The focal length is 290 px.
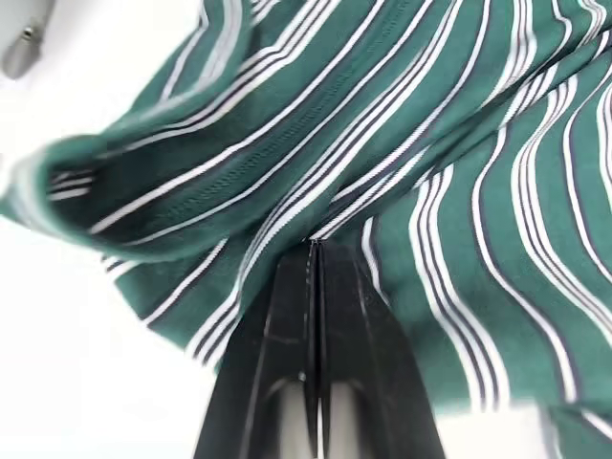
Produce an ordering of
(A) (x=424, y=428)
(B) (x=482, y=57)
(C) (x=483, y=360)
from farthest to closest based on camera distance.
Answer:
(B) (x=482, y=57) > (C) (x=483, y=360) > (A) (x=424, y=428)

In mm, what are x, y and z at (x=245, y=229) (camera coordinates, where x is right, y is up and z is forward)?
(-20, 4, 93)

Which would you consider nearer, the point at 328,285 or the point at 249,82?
the point at 328,285

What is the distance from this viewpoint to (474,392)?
7.9 cm

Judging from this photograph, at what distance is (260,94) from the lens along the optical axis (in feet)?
0.34

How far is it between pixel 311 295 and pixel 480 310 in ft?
0.17

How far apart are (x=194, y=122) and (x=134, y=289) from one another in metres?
0.06

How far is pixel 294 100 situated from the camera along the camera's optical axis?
10.5 centimetres

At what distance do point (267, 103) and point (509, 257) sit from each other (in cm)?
9.5

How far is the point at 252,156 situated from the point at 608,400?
0.14m

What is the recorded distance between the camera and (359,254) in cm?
9.6

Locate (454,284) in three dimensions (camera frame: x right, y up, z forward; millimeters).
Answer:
(44, -13, 88)

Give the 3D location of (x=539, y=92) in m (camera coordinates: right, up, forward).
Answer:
(0.086, 0.056, 0.108)

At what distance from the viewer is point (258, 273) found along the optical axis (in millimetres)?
82

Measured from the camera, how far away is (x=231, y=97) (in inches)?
4.05

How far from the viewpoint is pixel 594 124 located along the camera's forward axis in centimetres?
10.0

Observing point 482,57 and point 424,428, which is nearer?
point 424,428

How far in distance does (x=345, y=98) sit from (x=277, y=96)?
0.081 ft

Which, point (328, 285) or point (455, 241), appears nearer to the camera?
point (328, 285)

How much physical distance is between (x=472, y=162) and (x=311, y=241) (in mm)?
64

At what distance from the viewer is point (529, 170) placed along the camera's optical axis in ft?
0.32

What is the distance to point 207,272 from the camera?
8.9cm

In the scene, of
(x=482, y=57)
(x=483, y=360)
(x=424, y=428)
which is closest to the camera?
(x=424, y=428)
